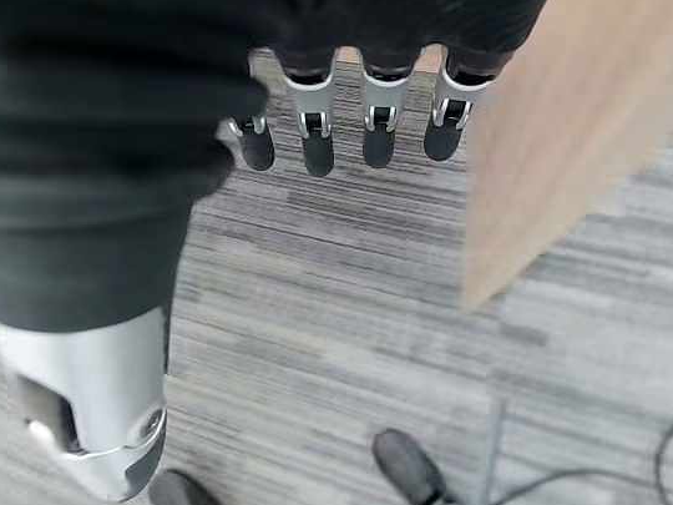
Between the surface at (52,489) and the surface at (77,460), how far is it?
approx. 814mm

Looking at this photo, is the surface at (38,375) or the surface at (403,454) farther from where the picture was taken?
the surface at (403,454)

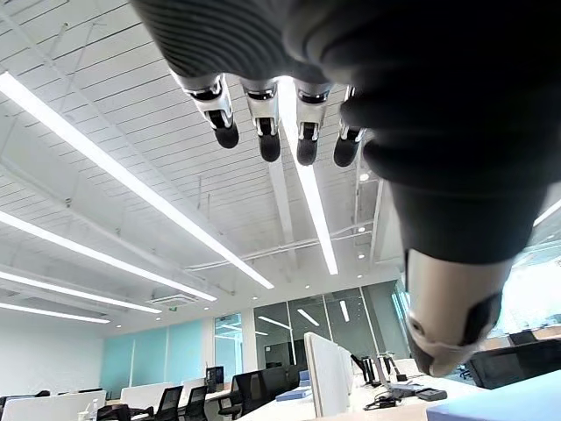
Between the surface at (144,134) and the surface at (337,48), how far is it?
approx. 3029mm

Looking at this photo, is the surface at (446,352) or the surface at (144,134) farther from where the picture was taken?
the surface at (144,134)

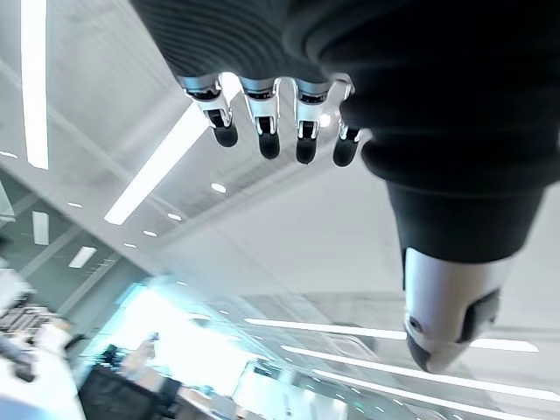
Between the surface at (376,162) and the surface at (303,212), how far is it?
approx. 2277mm

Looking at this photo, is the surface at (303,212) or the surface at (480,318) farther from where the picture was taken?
the surface at (303,212)

